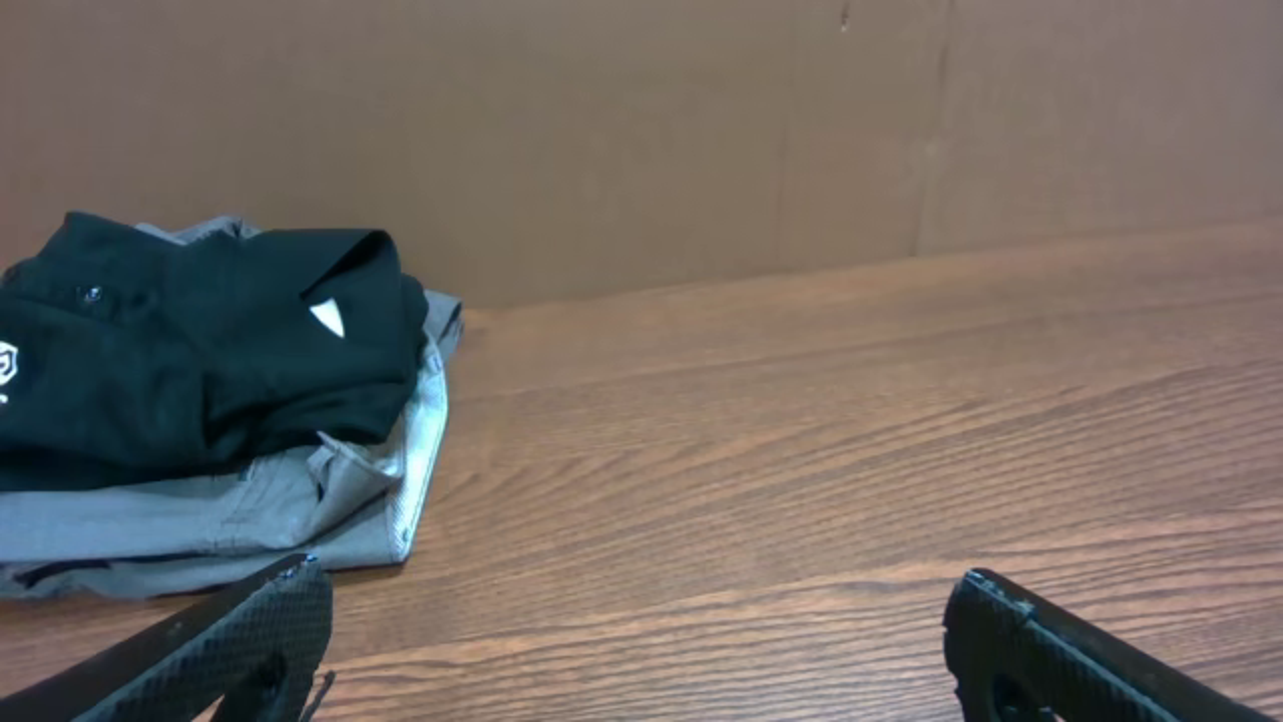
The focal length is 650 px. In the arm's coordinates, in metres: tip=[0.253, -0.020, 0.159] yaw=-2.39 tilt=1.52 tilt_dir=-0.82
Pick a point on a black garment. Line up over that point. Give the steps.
Black garment: pixel (185, 374)
Where the gripper would land: below the picture
Gap right in the picture ≈ -0.235 m
Gap up in the picture ≈ 0.214 m
Picture right, in the arm's axes = (cos(yaw), sin(yaw)) = (cos(-2.39), sin(-2.39)) = (-0.731, -0.683)
Picture up, in the arm's axes = (-sin(yaw), cos(yaw)) = (0.683, -0.731)
Move = gap right × picture right + gap up × picture up = -0.235 × (-0.731, -0.683) + 0.214 × (0.683, -0.731) = (0.318, 0.004) m
Goal = tip + move = (0.253, -0.020) + (0.318, 0.004) = (0.571, -0.016) m
Length of the move = √(0.318² + 0.004²) = 0.318 m
Lined up to begin with (within 0.02 m)? 0.318 ≥ 0.02, so no
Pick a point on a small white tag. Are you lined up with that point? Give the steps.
Small white tag: pixel (327, 313)
Where the gripper would land: below the picture
Gap right in the picture ≈ -0.198 m
Gap up in the picture ≈ 0.295 m
Picture right, in the arm's axes = (cos(yaw), sin(yaw)) = (cos(-2.39), sin(-2.39)) = (-0.731, -0.683)
Picture up, in the arm's axes = (-sin(yaw), cos(yaw)) = (0.683, -0.731)
Move = gap right × picture right + gap up × picture up = -0.198 × (-0.731, -0.683) + 0.295 × (0.683, -0.731) = (0.346, -0.080) m
Goal = tip + move = (0.253, -0.020) + (0.346, -0.080) = (0.599, -0.100) m
Length of the move = √(0.346² + (-0.080)²) = 0.355 m
Lined up (within 0.02 m)? 0.355 ≥ 0.02, so no
